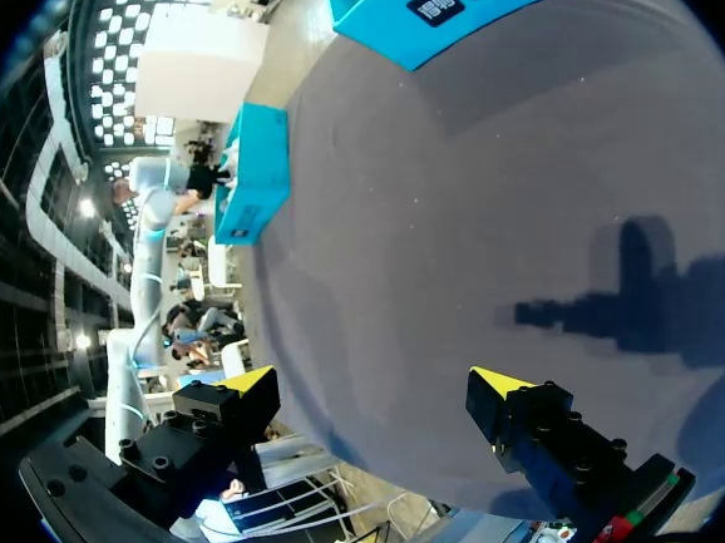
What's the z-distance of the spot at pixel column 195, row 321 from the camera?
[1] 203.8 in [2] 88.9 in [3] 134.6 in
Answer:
3
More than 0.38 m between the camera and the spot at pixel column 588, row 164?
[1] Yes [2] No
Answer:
2
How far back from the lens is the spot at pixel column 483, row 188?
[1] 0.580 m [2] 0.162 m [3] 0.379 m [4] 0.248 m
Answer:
4
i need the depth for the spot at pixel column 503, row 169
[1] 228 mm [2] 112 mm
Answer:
1
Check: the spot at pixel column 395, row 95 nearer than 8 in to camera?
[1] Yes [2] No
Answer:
2
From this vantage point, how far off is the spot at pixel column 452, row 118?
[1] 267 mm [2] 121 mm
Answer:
1
